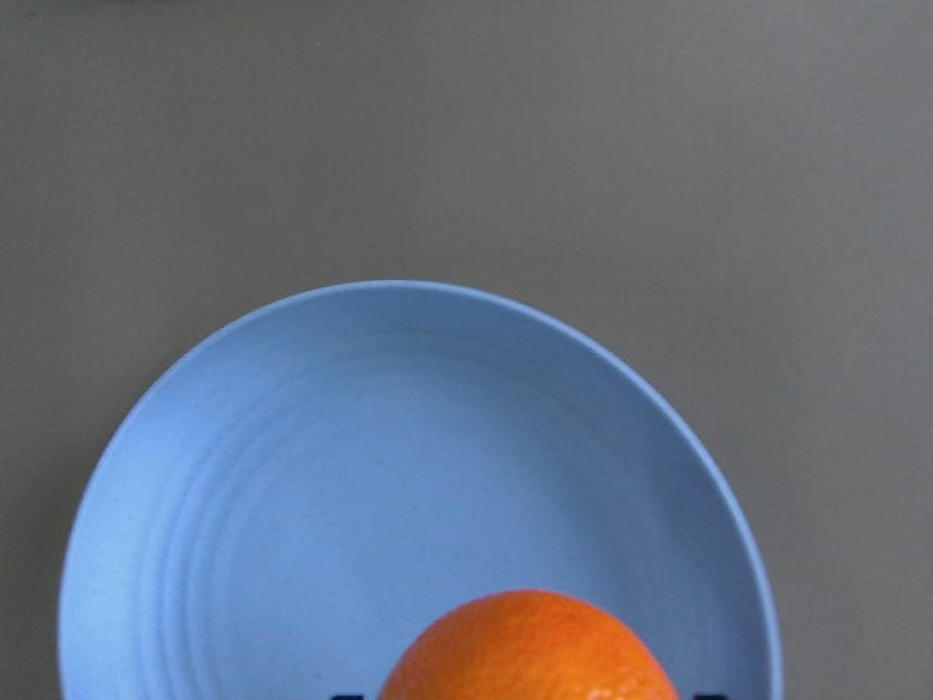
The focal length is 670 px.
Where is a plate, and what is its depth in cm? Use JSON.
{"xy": [373, 455], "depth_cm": 23.7}
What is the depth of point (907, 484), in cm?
21.1
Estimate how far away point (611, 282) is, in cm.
23.1
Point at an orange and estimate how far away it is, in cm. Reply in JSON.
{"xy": [516, 645], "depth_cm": 12.6}
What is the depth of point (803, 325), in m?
0.220
